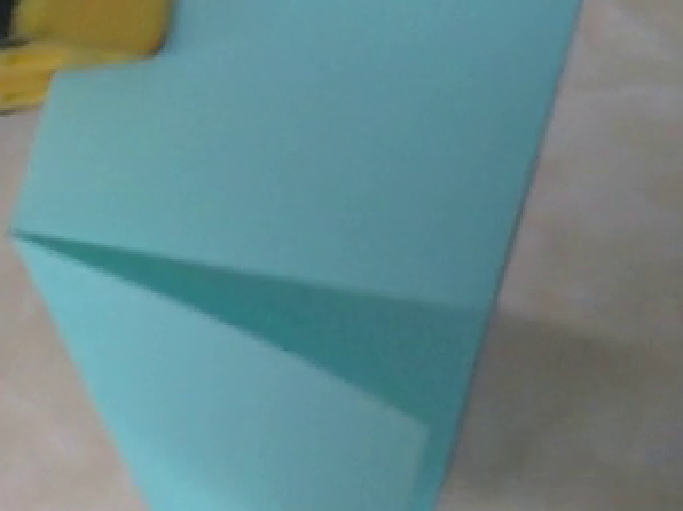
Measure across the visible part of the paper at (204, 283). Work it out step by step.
Actual span ≈ 10.7 cm
Opposite edges: (13, 228), (475, 362)
Span in pixels = √((475 − 13)² + (362 − 228)²) = 481 px
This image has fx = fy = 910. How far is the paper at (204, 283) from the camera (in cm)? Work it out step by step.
Depth = focal length × actual span / span in pixels = 910 × 10.7 / 481 = 20.2 cm
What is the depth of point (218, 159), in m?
0.195
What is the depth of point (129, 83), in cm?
20.1
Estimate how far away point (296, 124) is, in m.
0.191
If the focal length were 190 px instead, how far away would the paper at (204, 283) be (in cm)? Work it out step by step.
Depth = focal length × actual span / span in pixels = 190 × 10.7 / 481 = 4.2 cm
